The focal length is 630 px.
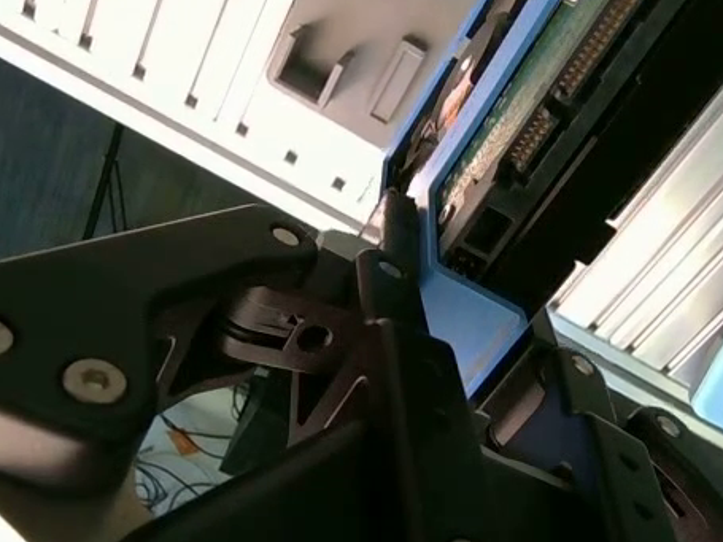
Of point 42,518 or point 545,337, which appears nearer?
point 42,518

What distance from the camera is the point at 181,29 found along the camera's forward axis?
1.455 feet

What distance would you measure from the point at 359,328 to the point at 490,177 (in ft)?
0.142

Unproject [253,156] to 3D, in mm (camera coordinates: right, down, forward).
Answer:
(-79, -84, 479)

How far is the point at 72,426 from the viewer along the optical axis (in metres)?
0.066

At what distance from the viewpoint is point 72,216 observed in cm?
146.8

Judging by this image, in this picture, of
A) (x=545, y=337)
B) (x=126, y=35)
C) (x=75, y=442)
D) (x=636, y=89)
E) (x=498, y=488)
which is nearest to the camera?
(x=75, y=442)

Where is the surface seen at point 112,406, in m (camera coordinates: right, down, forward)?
(-0.027, 0.015, 0.070)

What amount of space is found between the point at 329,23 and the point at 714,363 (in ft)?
1.233

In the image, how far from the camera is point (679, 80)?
0.109 metres

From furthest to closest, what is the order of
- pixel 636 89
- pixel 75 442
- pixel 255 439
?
1. pixel 255 439
2. pixel 636 89
3. pixel 75 442

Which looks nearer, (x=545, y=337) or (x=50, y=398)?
(x=50, y=398)

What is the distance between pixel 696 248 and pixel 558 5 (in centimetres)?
39.4

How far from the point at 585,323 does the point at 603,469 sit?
0.439 m

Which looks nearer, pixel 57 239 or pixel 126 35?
pixel 126 35

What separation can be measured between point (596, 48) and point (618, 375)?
18.45 inches

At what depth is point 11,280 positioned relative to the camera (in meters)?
0.079

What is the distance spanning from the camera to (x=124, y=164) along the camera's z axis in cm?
137.5

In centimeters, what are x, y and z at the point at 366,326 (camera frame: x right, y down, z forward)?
(0.1, 0.9, 10.3)

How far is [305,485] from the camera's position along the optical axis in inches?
2.90

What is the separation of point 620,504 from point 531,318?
56 millimetres

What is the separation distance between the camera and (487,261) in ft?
0.432

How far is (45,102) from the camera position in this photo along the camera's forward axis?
1351 millimetres
